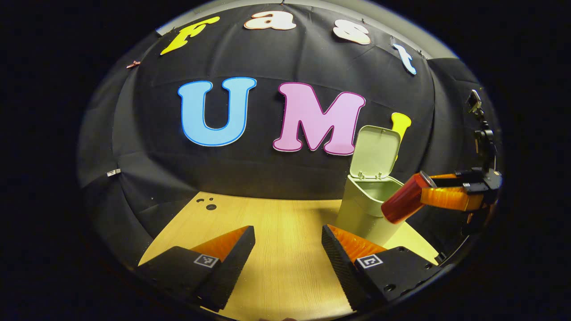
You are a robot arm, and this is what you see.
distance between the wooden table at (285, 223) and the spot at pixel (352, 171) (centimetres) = 34.7
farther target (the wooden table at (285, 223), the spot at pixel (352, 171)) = wooden table at (285, 223)
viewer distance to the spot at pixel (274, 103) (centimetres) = 46.9
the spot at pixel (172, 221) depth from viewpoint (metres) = 0.402
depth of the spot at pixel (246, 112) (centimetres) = 46.8
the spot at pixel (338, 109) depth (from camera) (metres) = 0.501
